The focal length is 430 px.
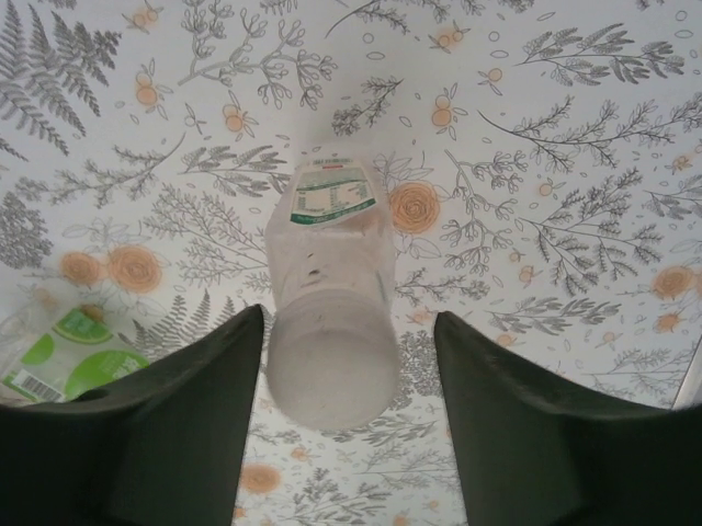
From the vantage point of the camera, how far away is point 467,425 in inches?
4.16

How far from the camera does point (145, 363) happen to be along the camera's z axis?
34.5 centimetres

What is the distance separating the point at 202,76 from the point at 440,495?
43.4 cm

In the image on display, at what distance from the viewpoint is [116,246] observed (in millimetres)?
321

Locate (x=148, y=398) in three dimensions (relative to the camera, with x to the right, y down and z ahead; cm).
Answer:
(-3.4, 2.3, 7.1)

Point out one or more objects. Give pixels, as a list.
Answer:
- clear bottle (335,203)

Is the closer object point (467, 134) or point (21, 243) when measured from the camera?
point (467, 134)

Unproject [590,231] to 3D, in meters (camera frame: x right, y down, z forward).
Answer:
(0.180, -0.022, 0.325)

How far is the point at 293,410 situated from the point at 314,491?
1.164ft

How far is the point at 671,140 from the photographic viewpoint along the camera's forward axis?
30.0 centimetres

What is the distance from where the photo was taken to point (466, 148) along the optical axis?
0.30 meters

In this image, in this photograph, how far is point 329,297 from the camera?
135mm

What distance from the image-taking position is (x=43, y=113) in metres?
0.28

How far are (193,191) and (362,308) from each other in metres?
0.22

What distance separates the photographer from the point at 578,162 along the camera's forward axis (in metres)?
0.30

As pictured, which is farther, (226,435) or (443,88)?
(443,88)

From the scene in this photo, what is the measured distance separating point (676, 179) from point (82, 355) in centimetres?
44.8
